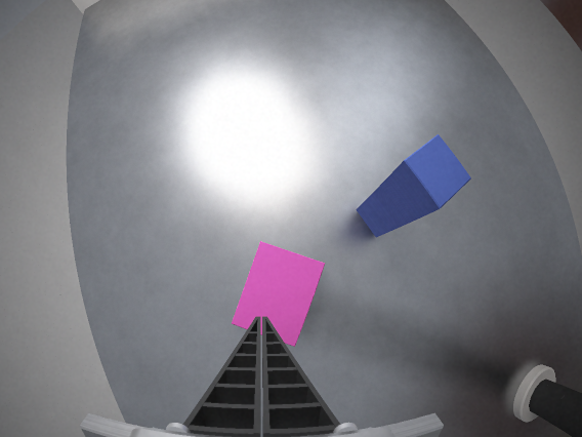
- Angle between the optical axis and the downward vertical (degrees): 11
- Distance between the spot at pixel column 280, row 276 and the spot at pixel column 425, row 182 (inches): 6.3
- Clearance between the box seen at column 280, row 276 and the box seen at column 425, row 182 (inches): 2.5
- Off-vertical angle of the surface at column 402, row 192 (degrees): 0
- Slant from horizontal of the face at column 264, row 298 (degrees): 0
